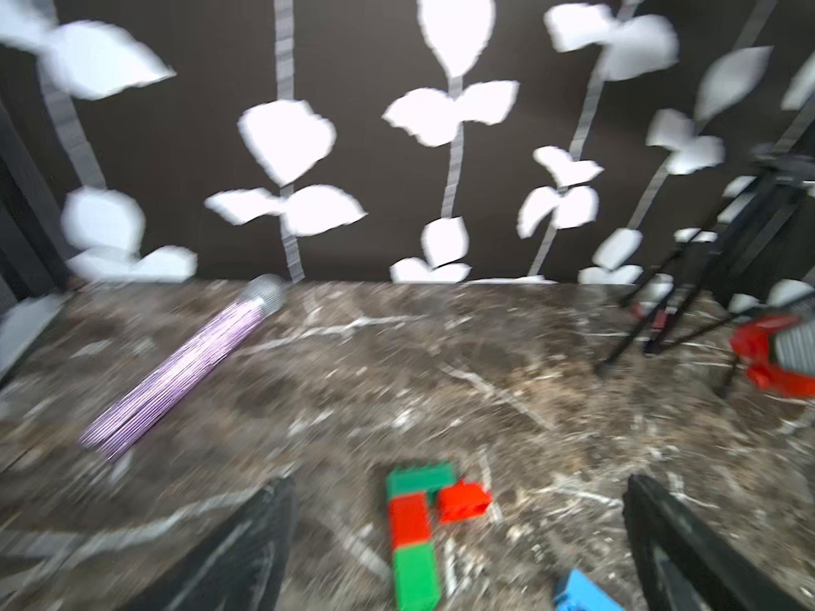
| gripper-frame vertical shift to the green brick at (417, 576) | 0.222 meters down. |
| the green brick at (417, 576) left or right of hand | Left. |
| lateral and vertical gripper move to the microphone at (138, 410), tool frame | 0.299 meters to the left, then 0.149 meters down. |
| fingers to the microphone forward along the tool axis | 0.182 meters. |
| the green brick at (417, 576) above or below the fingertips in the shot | Below. |
